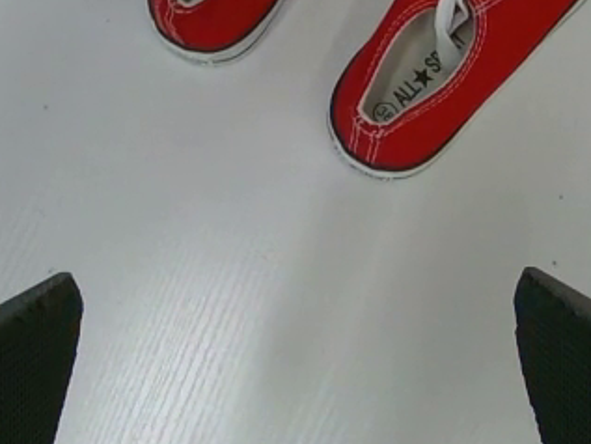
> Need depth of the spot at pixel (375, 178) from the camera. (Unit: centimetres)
~38.3 cm
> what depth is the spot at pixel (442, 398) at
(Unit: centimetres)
~36.9 cm
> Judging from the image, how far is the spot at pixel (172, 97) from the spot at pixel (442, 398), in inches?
~8.2 in
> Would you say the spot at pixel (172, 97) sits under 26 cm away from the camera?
No
